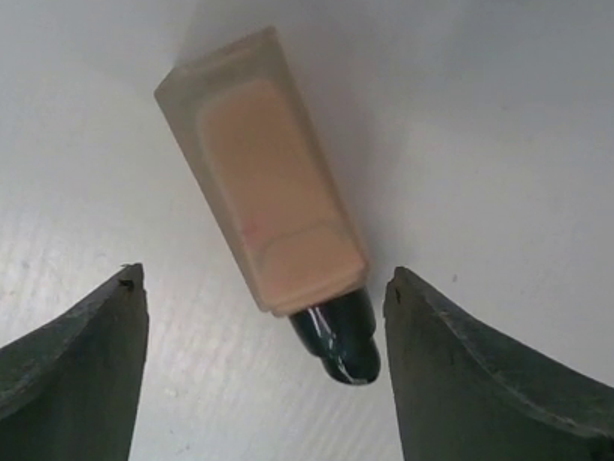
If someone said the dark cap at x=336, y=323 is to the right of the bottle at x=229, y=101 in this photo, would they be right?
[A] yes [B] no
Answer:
A
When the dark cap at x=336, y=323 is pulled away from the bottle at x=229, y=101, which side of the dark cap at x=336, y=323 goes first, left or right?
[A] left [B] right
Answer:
B
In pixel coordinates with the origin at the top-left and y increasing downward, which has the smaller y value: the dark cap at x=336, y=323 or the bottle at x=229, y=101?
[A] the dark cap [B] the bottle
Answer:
B
